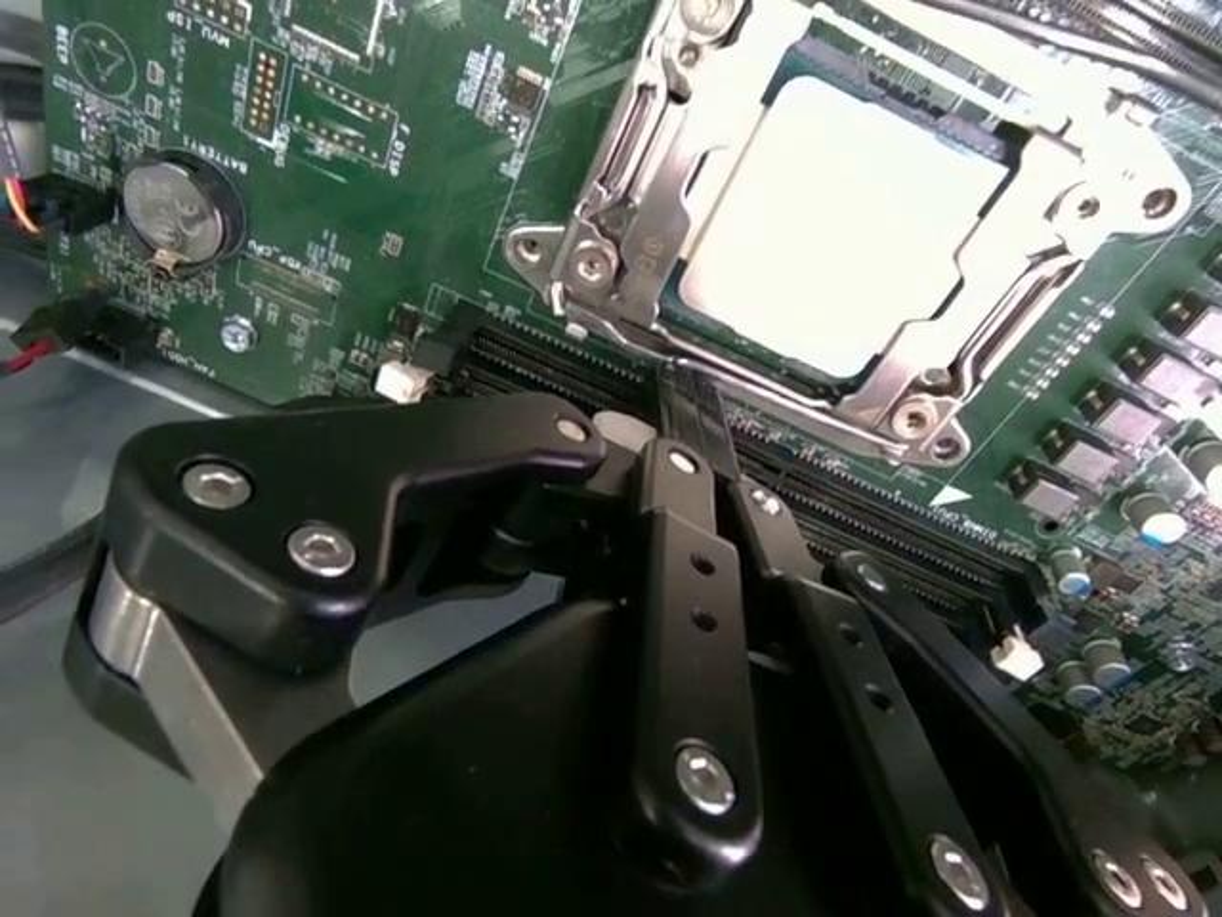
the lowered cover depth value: 131 millimetres
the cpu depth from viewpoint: 126 millimetres
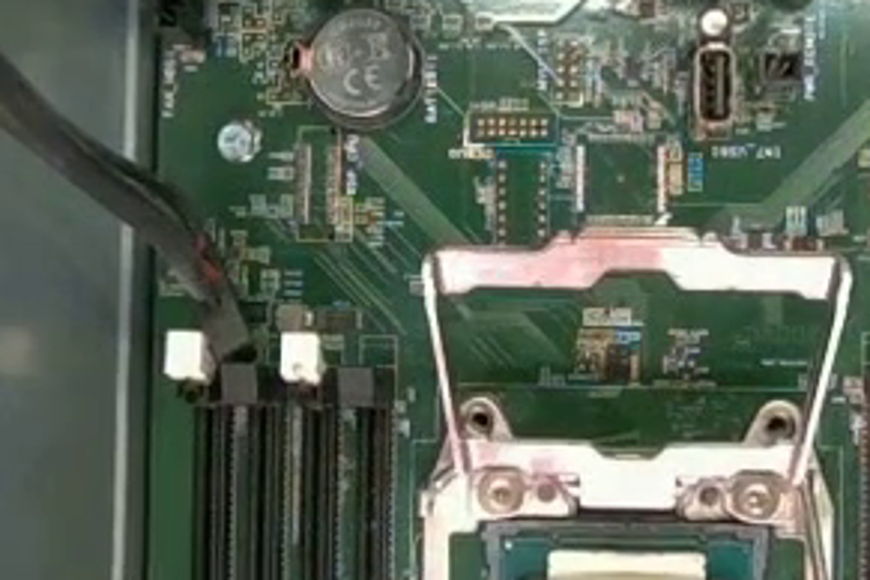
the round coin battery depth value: 219 millimetres
